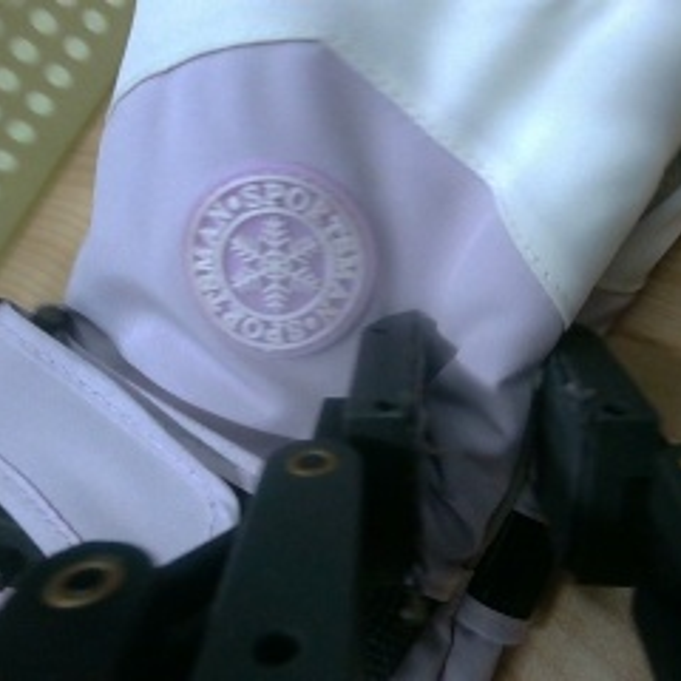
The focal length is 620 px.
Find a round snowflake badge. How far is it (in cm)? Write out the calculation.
Location: (279, 239)
Edge pixels: (188, 261), (370, 261)
Size in the image = 370 - 188 = 182 px
Real size ≈ 2.8 cm
Distance from the camera = focal length × real size / size in the image = 620 × 2.8 / 182 = 9.5 cm
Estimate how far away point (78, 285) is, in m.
0.105
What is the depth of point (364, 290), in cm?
9.3
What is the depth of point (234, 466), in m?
0.093
